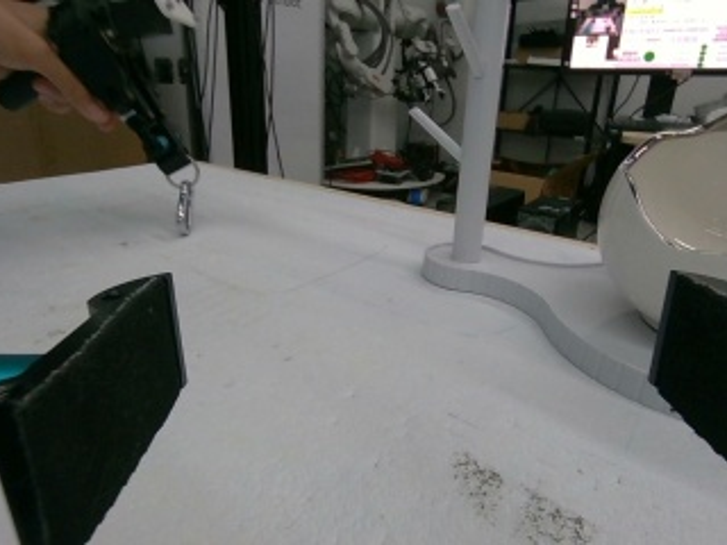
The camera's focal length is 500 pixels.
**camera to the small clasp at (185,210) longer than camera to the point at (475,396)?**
yes

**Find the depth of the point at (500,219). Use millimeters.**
1799 mm

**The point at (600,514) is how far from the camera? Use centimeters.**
16.4 cm

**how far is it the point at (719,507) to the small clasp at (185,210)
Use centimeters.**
39.8 cm

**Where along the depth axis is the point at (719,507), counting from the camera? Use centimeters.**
16.7 cm

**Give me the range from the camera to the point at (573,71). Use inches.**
61.6 in

